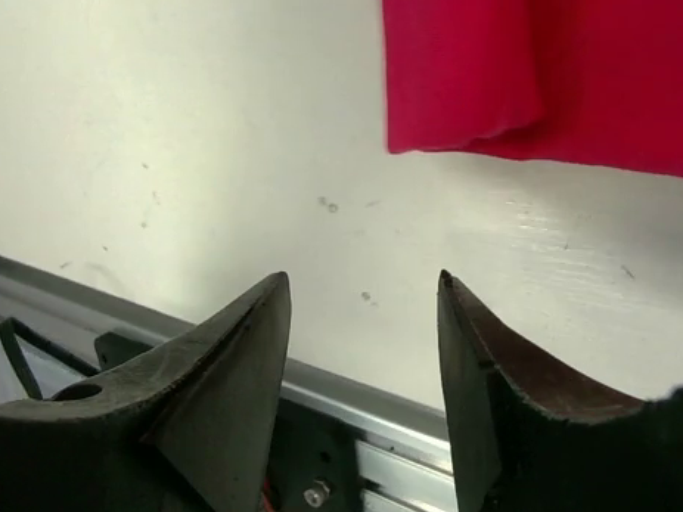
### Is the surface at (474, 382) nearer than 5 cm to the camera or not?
Nope.

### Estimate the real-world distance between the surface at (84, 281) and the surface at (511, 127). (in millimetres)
Approximately 312 mm.

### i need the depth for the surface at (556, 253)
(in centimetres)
Approximately 18.3 cm.

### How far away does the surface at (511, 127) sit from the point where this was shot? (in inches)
Approximately 6.5 in.

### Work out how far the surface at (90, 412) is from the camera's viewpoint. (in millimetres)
Approximately 68 mm.

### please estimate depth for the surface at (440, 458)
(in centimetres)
Approximately 24.7 cm.

